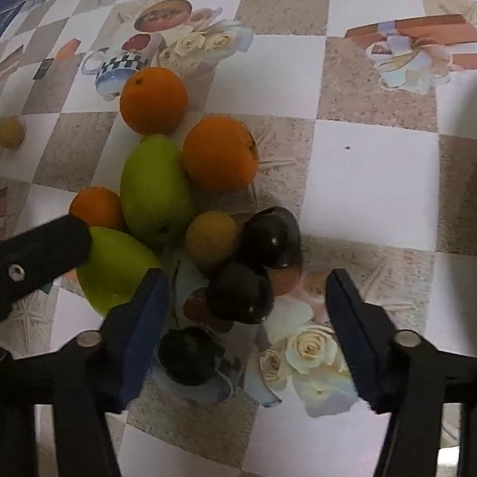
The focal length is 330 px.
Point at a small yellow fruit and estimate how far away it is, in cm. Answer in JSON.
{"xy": [211, 239], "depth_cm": 14.0}
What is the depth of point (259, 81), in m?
0.186
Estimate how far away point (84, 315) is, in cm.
16.5
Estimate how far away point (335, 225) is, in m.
0.148
